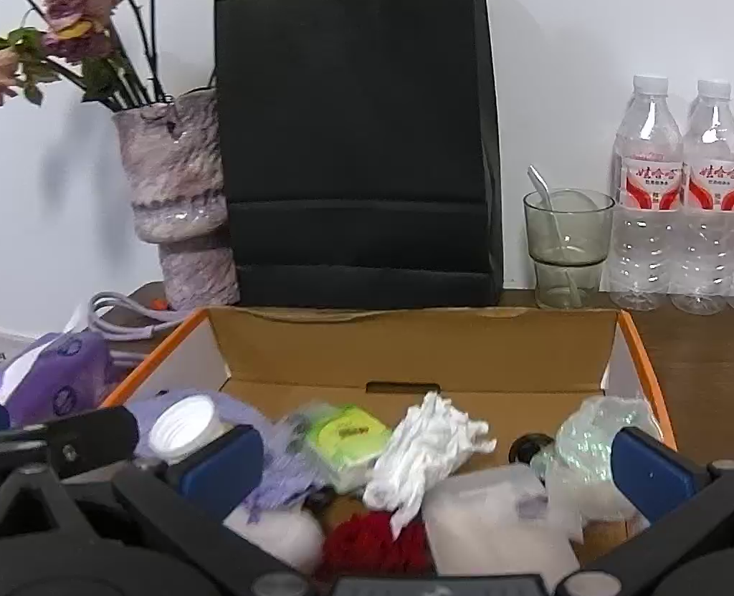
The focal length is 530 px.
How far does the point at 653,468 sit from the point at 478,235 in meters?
0.34

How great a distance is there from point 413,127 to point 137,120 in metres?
0.29

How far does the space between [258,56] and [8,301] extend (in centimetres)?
87.3

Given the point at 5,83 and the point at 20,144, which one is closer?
the point at 5,83

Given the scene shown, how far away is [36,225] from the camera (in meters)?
0.82

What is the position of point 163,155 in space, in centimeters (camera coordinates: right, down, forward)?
(-21.1, -14.5, 50.7)

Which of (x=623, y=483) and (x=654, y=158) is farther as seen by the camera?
(x=654, y=158)

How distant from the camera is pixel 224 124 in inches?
18.87

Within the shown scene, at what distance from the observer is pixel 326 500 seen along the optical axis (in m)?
0.29

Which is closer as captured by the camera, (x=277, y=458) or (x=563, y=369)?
(x=277, y=458)

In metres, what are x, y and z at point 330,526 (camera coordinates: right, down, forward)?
(-0.024, 0.129, 0.284)

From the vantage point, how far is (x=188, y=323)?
0.41m

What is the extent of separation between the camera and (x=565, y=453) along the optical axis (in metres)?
0.24

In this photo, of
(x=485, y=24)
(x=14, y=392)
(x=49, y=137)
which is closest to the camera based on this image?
(x=14, y=392)

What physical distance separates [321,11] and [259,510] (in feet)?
1.28

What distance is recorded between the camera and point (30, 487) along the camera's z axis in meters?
0.07

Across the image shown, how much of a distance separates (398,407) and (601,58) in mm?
372

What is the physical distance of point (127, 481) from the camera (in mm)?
83

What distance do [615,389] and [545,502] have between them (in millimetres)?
132

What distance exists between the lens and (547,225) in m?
0.45

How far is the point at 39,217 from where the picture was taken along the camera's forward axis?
0.81 m

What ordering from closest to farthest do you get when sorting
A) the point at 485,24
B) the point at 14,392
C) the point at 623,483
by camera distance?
the point at 623,483, the point at 14,392, the point at 485,24

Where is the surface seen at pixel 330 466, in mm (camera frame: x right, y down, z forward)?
(-22, 96, 297)
